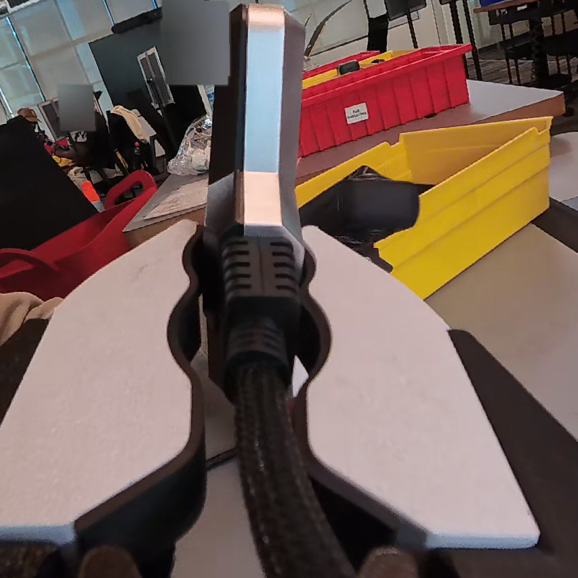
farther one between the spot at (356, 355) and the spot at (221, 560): The spot at (221, 560)
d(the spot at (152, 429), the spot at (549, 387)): 0.365 m
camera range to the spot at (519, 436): 0.079 m
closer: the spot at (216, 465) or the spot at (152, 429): The spot at (152, 429)
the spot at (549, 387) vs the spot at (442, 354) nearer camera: The spot at (442, 354)
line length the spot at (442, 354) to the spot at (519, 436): 0.017 m
